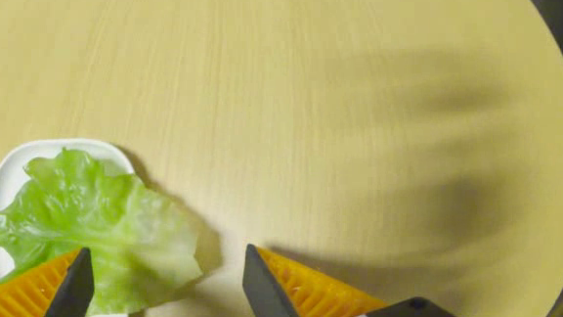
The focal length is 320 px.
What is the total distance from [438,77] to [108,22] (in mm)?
294

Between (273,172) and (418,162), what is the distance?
9.5 centimetres

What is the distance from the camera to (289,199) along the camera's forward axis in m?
0.188

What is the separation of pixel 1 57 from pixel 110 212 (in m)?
0.289

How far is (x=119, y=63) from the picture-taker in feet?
0.745

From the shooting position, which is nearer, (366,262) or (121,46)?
(366,262)

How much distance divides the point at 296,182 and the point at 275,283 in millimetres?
85

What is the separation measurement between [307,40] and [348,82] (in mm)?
50

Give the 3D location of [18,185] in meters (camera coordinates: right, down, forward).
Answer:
(-0.195, 0.029, 0.183)

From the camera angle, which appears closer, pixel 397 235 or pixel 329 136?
pixel 397 235

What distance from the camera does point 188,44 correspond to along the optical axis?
0.231 metres

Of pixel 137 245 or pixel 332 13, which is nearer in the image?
pixel 137 245

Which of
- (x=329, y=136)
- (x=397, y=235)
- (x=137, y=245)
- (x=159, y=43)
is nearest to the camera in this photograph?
(x=137, y=245)

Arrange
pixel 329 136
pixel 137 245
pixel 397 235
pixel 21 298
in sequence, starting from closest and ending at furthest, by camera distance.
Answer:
1. pixel 21 298
2. pixel 137 245
3. pixel 397 235
4. pixel 329 136

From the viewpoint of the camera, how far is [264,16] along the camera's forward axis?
0.238 metres

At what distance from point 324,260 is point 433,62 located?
0.584 ft

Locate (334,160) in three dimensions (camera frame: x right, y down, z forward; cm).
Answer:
(3.3, 0.2, 19.6)

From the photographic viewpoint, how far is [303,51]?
225mm

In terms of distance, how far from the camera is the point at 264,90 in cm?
21.4

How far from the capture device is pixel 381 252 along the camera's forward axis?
0.176 meters

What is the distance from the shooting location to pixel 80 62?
0.756 feet

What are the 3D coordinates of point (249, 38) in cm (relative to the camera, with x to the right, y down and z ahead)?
(-2.0, -10.4, 23.1)

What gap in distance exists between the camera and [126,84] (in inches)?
8.63
